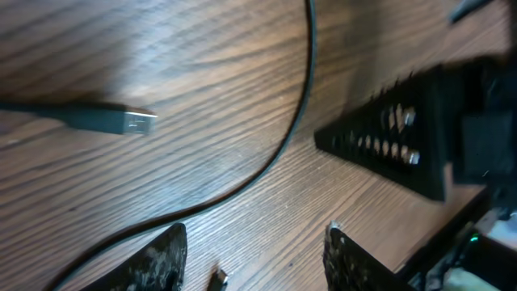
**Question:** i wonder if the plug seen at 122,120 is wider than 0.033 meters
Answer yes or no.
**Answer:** no

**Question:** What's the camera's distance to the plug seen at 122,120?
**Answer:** approx. 5.2 inches

